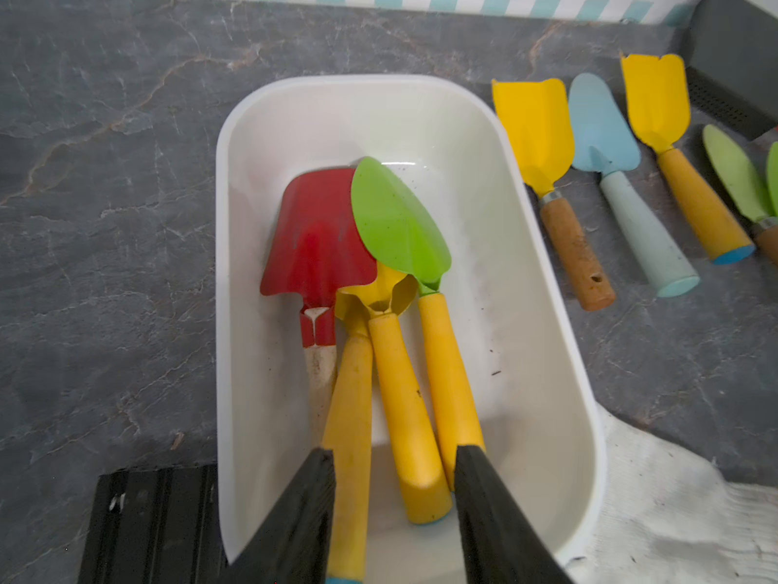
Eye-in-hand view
[request] In the camera's image, would moving the green shovel located at (400, 234) straight to the left head it toward the wooden handle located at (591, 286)?
[reply] No
[request] Does the right side of the frame lie nearer to the wooden handle than the left side does?
[reply] Yes
